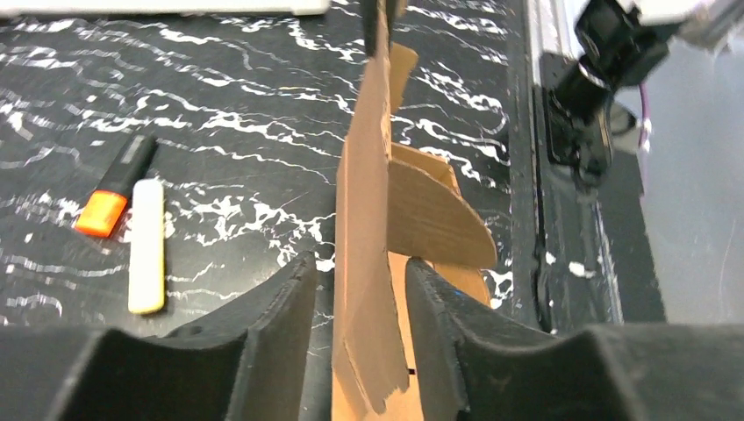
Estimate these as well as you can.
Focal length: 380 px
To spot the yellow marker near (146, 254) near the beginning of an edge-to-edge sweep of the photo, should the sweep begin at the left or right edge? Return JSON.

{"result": "left"}

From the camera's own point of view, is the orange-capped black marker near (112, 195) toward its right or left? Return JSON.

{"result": "left"}

